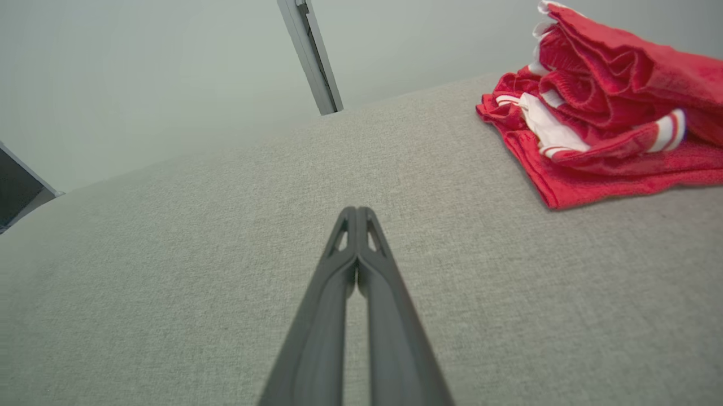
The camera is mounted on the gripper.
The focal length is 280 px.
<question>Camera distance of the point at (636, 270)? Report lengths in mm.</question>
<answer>145 millimetres</answer>
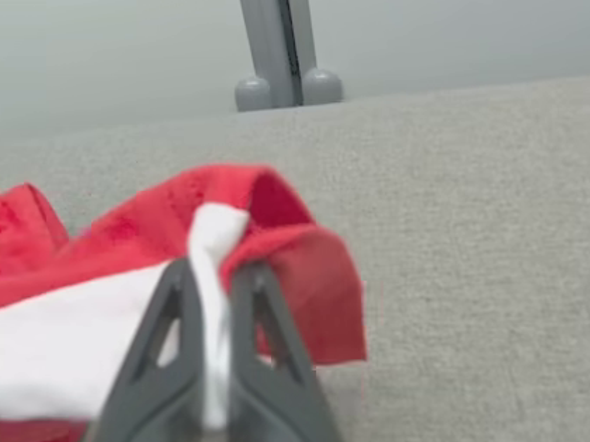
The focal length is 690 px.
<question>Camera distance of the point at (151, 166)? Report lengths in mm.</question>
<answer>384 millimetres</answer>
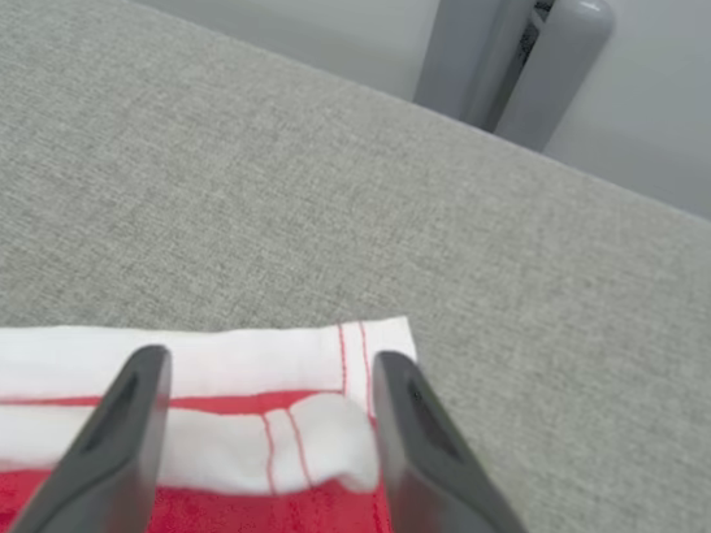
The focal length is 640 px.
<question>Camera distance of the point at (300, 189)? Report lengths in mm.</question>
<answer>183 millimetres</answer>
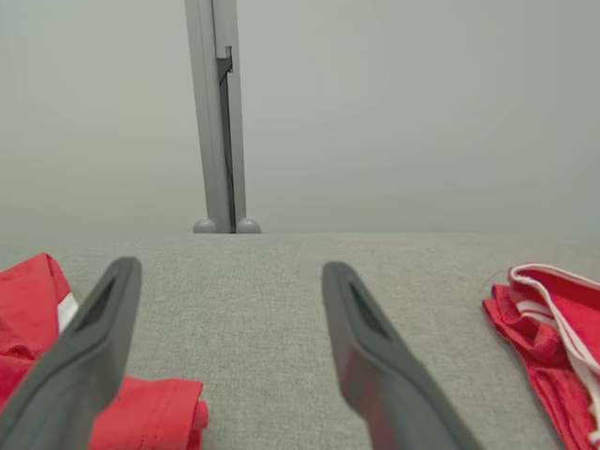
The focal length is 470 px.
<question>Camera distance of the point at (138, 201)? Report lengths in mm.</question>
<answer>712 millimetres</answer>
